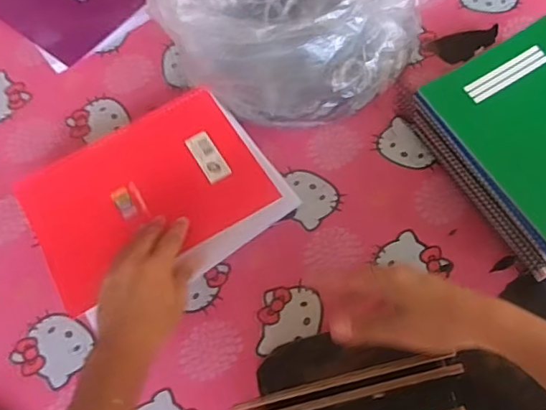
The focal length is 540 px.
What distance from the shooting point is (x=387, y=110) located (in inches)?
28.03

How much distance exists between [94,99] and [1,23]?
0.21m

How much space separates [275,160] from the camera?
27.94 inches

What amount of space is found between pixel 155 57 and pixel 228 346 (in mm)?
428

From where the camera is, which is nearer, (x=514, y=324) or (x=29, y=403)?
(x=514, y=324)

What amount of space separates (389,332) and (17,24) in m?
0.75

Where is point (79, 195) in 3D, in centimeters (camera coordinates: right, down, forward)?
(-21.0, -0.7, 68.8)

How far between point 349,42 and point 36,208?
0.41 meters

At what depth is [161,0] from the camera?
66.3 cm

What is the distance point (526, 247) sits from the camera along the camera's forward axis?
547 mm

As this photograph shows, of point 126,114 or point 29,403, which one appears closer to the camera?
point 29,403

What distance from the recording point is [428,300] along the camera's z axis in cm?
39.7

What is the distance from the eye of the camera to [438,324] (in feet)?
1.29

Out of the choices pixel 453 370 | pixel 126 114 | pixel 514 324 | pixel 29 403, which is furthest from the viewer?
pixel 126 114

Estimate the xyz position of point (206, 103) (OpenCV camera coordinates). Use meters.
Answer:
(-0.073, -0.125, 0.719)

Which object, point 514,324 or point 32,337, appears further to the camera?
point 32,337

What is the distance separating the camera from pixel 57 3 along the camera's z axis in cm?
89.9

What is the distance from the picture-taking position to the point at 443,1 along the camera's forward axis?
76.8 centimetres

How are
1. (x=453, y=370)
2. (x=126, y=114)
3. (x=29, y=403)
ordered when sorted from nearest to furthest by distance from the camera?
(x=453, y=370) → (x=29, y=403) → (x=126, y=114)

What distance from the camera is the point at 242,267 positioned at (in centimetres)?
65.6

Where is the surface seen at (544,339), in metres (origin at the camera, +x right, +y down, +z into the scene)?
(0.202, 0.101, 0.365)

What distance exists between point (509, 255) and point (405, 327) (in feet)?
0.84

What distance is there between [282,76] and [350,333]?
37.1 centimetres
